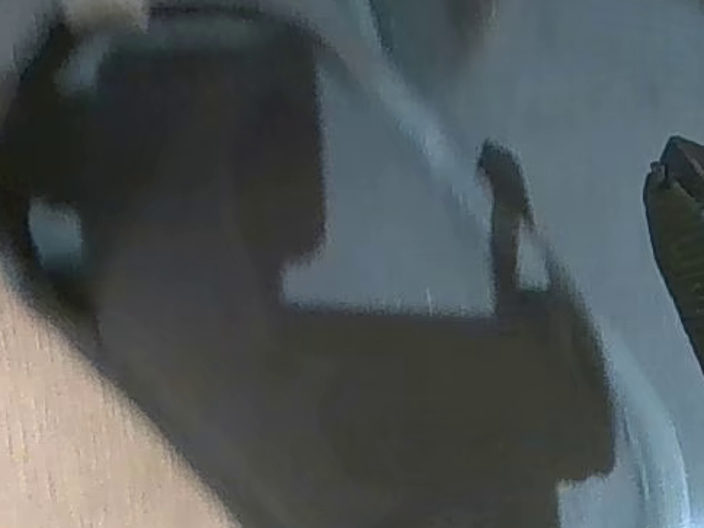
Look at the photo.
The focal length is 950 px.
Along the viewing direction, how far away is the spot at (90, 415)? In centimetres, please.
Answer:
22cm.
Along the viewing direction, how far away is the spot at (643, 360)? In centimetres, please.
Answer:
22cm.
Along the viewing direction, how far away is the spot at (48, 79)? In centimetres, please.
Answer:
20cm.
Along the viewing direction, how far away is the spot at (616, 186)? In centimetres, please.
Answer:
23cm.
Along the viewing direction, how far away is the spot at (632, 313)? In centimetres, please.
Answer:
22cm.
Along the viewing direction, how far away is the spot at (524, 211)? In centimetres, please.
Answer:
23cm.
